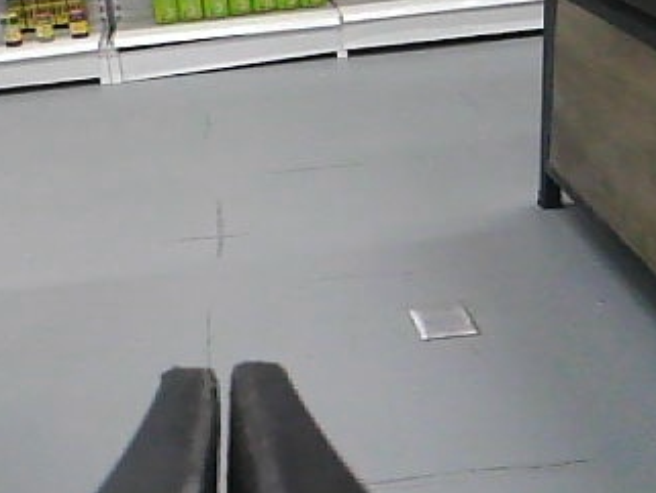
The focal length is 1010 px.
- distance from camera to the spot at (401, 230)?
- roughly 8.0ft
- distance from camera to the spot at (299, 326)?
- roughly 6.7ft
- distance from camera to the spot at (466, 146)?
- roughly 9.5ft
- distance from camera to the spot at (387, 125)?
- roughly 10.2ft
